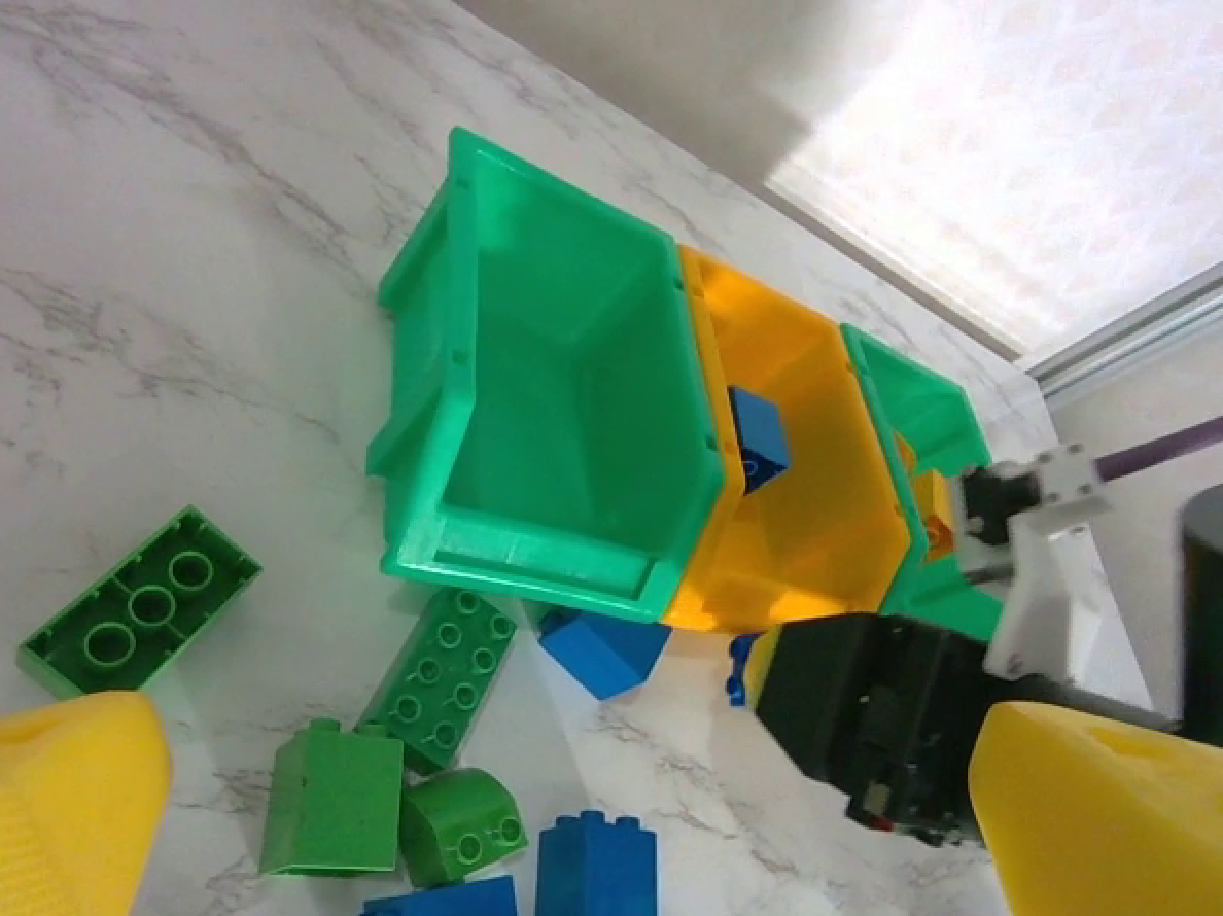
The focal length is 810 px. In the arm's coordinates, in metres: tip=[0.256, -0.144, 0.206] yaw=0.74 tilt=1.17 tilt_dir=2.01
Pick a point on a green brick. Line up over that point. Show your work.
Green brick: pixel (141, 616)
Where the gripper would land: (184, 880)
Error right in the image ≈ -0.034 m
Error up in the image ≈ 0.068 m
Image right, in the arm's axes = (cos(yaw), sin(yaw)) = (cos(0.74), sin(0.74)) = (0.738, 0.674)
Image up, in the arm's axes = (-sin(yaw), cos(yaw)) = (-0.674, 0.738)
Move = error right * image right + error up * image up = -0.034 * (0.738, 0.674) + 0.068 * (-0.674, 0.738) = (-0.071, 0.027) m
Goal = tip + move = (0.256, -0.144) + (-0.071, 0.027) = (0.185, -0.117) m
Distance to move = sqrt((-0.071)^2 + 0.027^2) = 0.076 m
Already lined up (within 0.02 m)? 0.076 >= 0.02, so no
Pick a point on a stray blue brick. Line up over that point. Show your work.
Stray blue brick: pixel (593, 863)
Where the gripper would land: (184, 880)
Error right in the image ≈ 0.124 m
Error up in the image ≈ 0.013 m
Image right, in the arm's axes = (cos(yaw), sin(yaw)) = (cos(0.74), sin(0.74)) = (0.738, 0.674)
Image up, in the arm's axes = (-sin(yaw), cos(yaw)) = (-0.674, 0.738)
Move = error right * image right + error up * image up = 0.124 * (0.738, 0.674) + 0.013 * (-0.674, 0.738) = (0.083, 0.093) m
Goal = tip + move = (0.256, -0.144) + (0.083, 0.093) = (0.339, -0.051) m
Distance to move = sqrt(0.083^2 + 0.093^2) = 0.125 m
Already lined up (within 0.02 m)? 0.125 >= 0.02, so no
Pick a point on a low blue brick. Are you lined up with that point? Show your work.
Low blue brick: pixel (608, 653)
Where the gripper would land: (184, 880)
Error right in the image ≈ 0.132 m
Error up in the image ≈ 0.091 m
Image right, in the arm's axes = (cos(yaw), sin(yaw)) = (cos(0.74), sin(0.74)) = (0.738, 0.674)
Image up, in the arm's axes = (-sin(yaw), cos(yaw)) = (-0.674, 0.738)
Move = error right * image right + error up * image up = 0.132 * (0.738, 0.674) + 0.091 * (-0.674, 0.738) = (0.036, 0.156) m
Goal = tip + move = (0.256, -0.144) + (0.036, 0.156) = (0.292, 0.012) m
Distance to move = sqrt(0.036^2 + 0.156^2) = 0.160 m
Lined up (within 0.02 m)? 0.160 >= 0.02, so no
